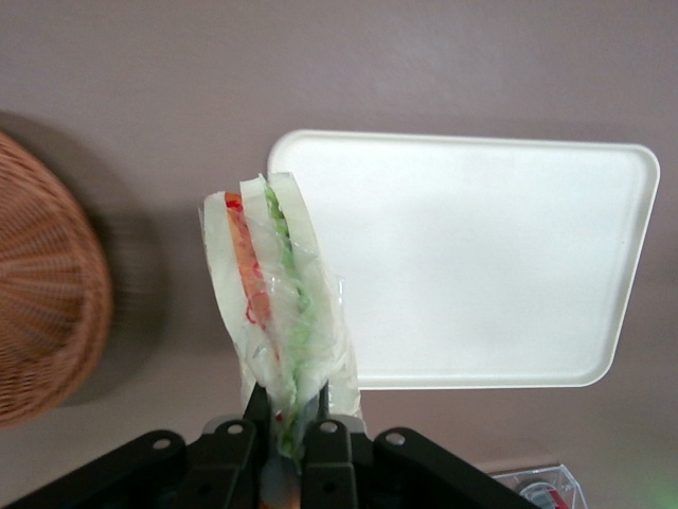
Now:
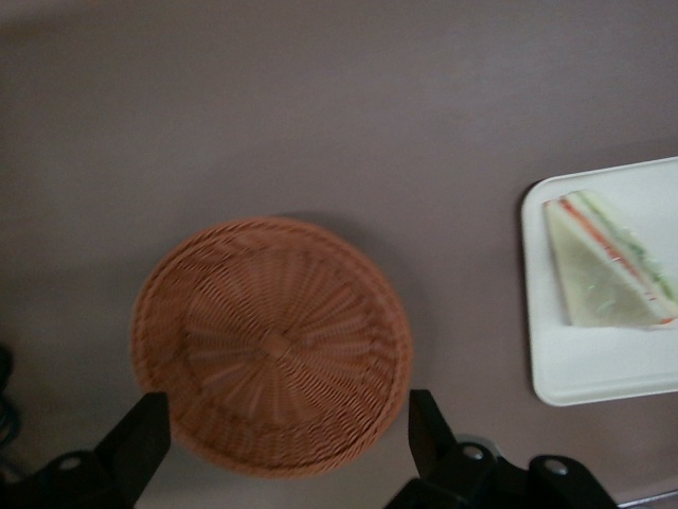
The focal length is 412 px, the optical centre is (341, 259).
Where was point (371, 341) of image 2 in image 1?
[83, 287]
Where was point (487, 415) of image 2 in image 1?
[226, 390]
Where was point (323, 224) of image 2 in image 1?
[37, 136]
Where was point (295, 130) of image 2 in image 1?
out of view
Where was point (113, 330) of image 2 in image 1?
out of view
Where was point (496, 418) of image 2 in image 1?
[235, 395]
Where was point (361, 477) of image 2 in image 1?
[79, 443]
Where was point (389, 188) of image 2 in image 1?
[122, 108]
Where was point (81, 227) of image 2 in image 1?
out of view
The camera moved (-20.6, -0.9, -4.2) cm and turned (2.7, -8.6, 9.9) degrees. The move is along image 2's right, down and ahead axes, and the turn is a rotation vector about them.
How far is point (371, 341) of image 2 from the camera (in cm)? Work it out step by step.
In image 1: (83, 287)
Lens distortion: small
Corrected for the turn = (83, 287) rotated by (-2.7, 8.6, -9.9) degrees = (170, 340)
Shift in x = 170 - 371 = -201 px
Pixels from centre = 170 - 341 = -171 px
Depth = (focal length * move right - pixels from centre * move ahead) / shift = (412 * (-20.6) - (-171) * (-4.2)) / (-201) = (-8487.2 - 718.2) / (-201) = -9205.4 / (-201) = 45.8 cm
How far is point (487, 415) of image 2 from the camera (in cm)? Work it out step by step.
In image 1: (226, 390)
Lens distortion: small
Corrected for the turn = (226, 390) rotated by (-2.7, 8.6, -9.9) degrees = (314, 420)
Shift in x = 314 - 487 = -173 px
Pixels from centre = 314 - 341 = -27 px
Depth = (focal length * move right - pixels from centre * move ahead) / shift = (412 * (-20.6) - (-27) * (-4.2)) / (-173) = (-8487.2 - 113.4) / (-173) = -8600.6 / (-173) = 49.7 cm
